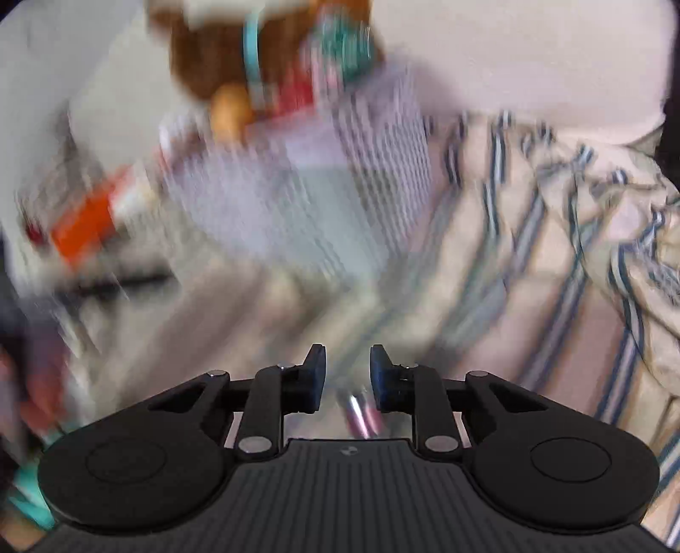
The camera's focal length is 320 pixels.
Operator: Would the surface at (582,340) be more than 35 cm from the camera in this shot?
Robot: No
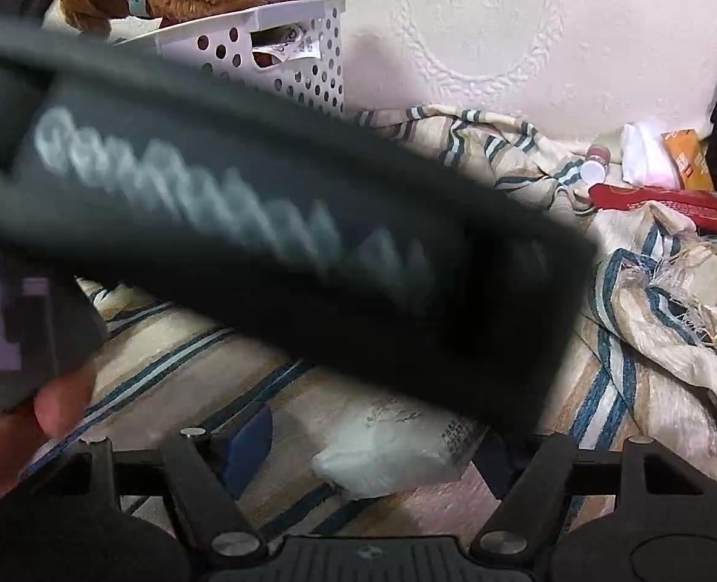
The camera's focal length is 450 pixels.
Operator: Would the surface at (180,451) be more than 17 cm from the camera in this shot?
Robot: No
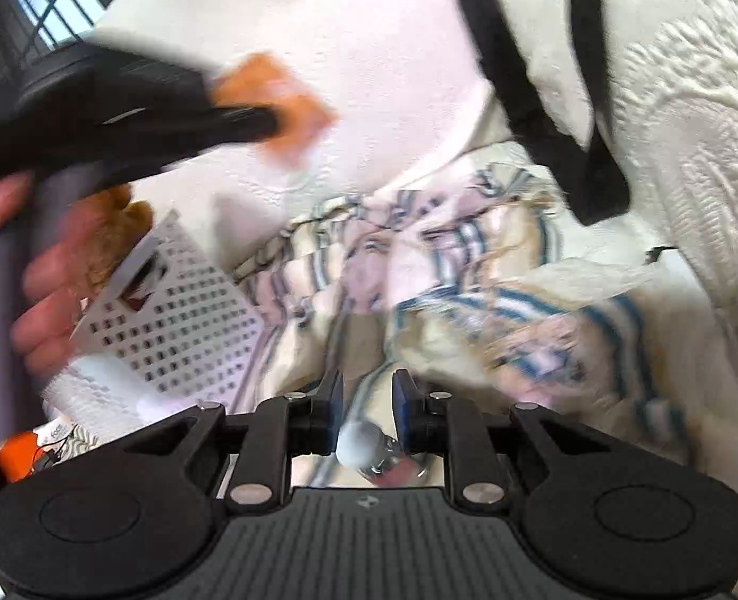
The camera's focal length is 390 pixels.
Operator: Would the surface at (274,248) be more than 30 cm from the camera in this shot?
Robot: Yes
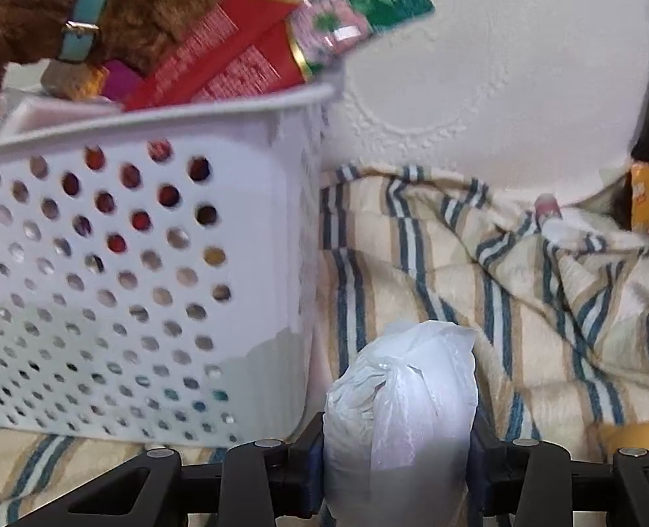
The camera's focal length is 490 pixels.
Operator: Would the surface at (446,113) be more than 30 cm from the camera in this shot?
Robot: Yes
